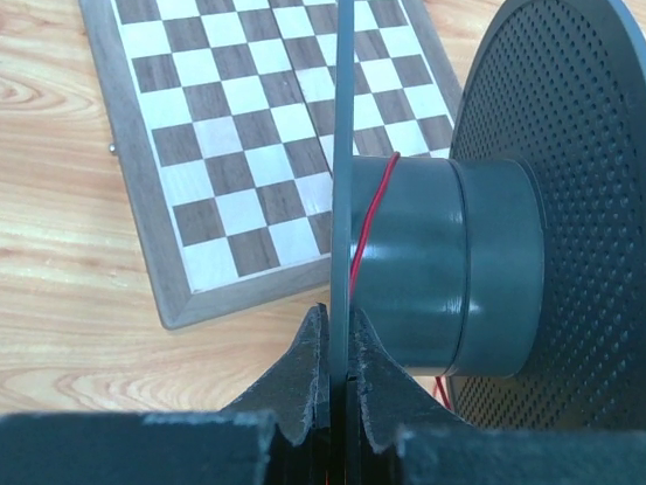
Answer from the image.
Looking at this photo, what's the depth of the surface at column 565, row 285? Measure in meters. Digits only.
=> 0.139
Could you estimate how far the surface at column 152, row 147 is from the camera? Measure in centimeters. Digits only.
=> 36.6
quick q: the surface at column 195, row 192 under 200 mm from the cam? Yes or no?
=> no
